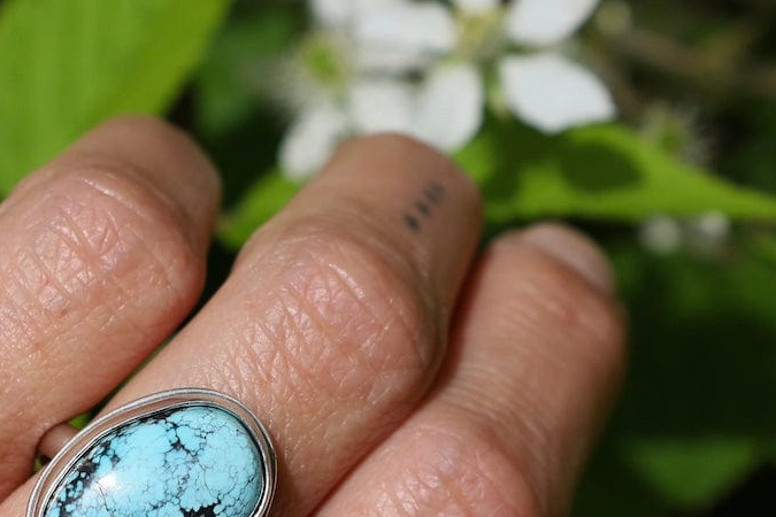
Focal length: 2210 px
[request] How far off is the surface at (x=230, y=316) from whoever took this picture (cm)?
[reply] Approximately 20.4 centimeters
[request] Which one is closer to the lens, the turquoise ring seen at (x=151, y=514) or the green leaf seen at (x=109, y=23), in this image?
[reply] The turquoise ring
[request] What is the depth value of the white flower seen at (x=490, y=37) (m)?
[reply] Approximately 0.243 meters
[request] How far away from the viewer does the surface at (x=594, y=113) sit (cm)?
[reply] Approximately 23.0 centimeters
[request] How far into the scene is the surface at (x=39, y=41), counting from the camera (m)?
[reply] Approximately 0.267 meters
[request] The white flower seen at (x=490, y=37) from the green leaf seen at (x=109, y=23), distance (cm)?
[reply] Approximately 4.8 centimeters
